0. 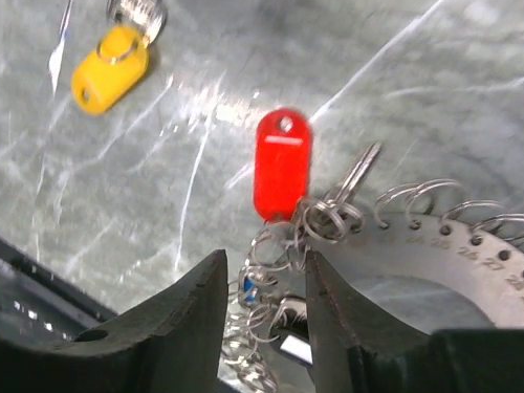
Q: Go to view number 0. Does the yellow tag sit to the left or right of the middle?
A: left
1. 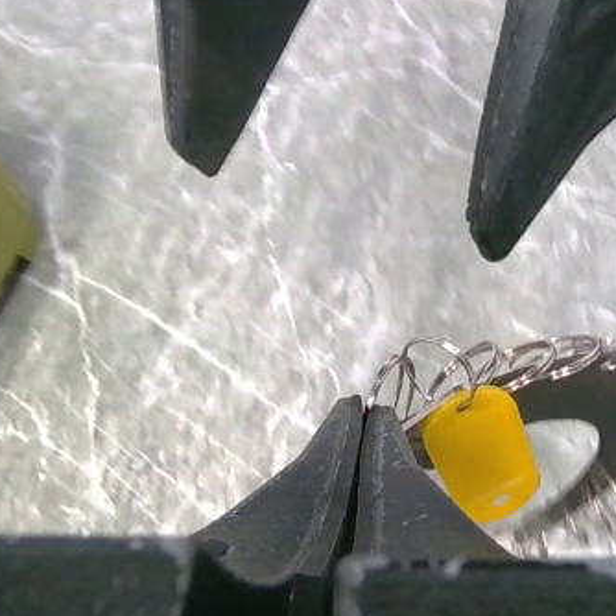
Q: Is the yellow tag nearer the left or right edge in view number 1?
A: right
